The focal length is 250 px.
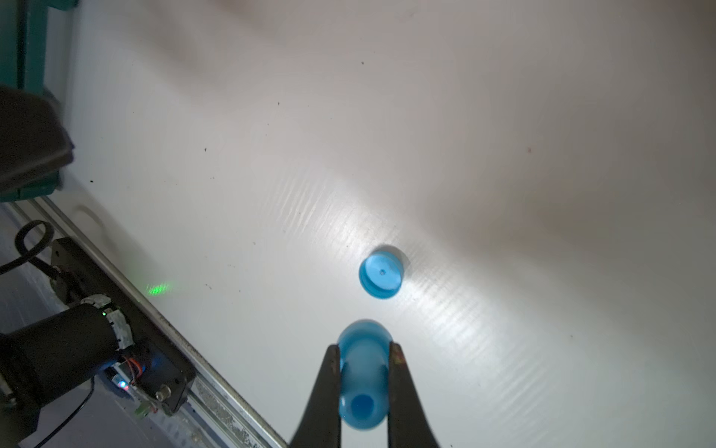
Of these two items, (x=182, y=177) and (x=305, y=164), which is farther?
(x=182, y=177)

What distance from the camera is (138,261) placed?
0.222 meters

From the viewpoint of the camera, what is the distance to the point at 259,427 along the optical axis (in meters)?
0.216

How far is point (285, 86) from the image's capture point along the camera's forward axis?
0.466ft

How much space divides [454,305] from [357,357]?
73 millimetres

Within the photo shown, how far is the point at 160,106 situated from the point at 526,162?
9.01 inches

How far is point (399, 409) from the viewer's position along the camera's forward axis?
6.6 cm

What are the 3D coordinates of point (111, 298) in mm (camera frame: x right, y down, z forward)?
(-236, 68, 234)

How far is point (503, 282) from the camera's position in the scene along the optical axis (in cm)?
12.8

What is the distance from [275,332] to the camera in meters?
0.186

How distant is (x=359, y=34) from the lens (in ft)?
0.407

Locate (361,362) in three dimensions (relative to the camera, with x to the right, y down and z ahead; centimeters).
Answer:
(-0.1, 4.6, 8.6)

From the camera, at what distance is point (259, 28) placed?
13.9cm

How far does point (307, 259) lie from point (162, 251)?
0.139m

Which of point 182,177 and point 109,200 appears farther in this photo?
point 109,200

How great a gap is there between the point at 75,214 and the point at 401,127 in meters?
0.315

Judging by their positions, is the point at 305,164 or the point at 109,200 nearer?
the point at 305,164
